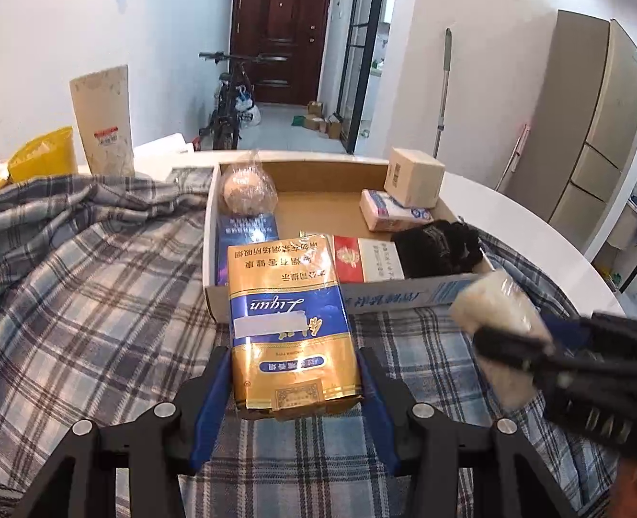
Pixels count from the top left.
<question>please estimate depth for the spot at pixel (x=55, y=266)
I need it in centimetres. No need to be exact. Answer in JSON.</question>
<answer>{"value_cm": 18}</answer>
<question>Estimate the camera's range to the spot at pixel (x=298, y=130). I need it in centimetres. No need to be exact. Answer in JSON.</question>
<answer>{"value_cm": 287}</answer>
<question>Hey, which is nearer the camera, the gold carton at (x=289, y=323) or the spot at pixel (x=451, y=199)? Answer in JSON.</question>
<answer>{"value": "gold carton at (x=289, y=323)"}</answer>
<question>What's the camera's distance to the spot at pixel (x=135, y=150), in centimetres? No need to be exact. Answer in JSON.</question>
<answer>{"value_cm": 111}</answer>
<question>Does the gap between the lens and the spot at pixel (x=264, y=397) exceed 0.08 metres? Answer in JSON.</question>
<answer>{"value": true}</answer>
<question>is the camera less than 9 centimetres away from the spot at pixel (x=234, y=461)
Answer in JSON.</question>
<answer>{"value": false}</answer>
